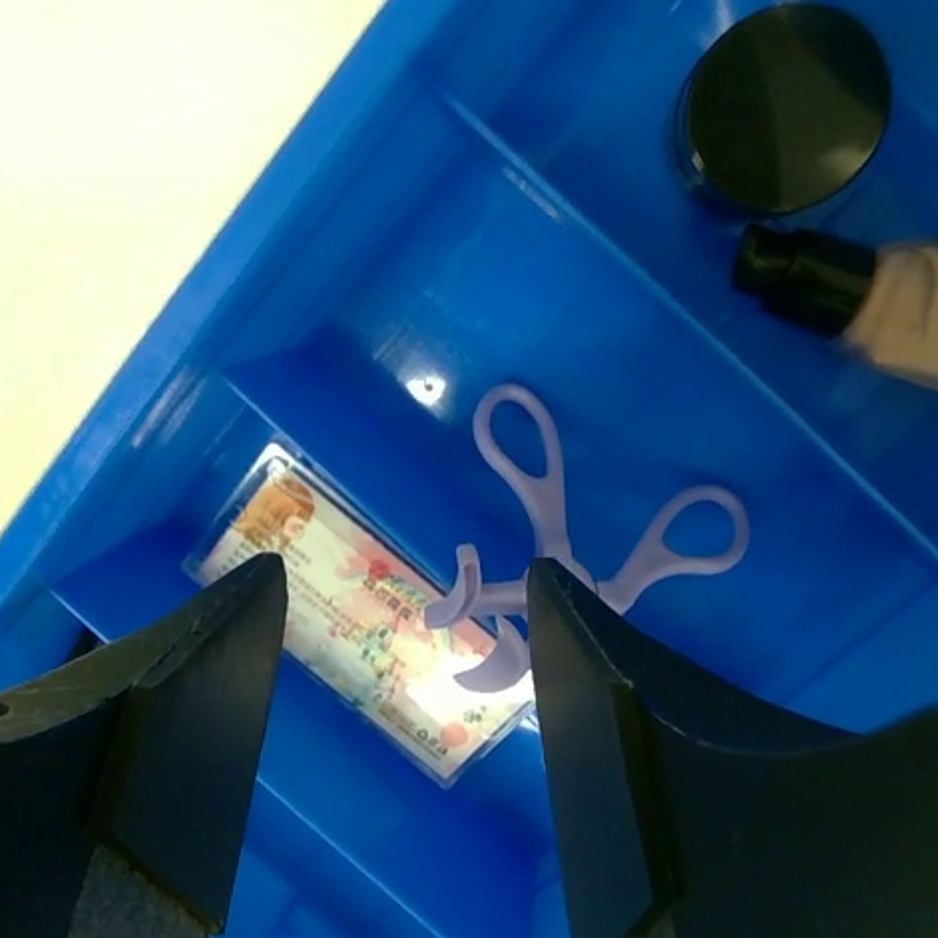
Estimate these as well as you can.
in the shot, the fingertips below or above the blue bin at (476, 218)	below
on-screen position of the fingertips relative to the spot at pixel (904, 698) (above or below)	above
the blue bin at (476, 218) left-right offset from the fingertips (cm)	right 1.7
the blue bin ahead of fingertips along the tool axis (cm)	12.2
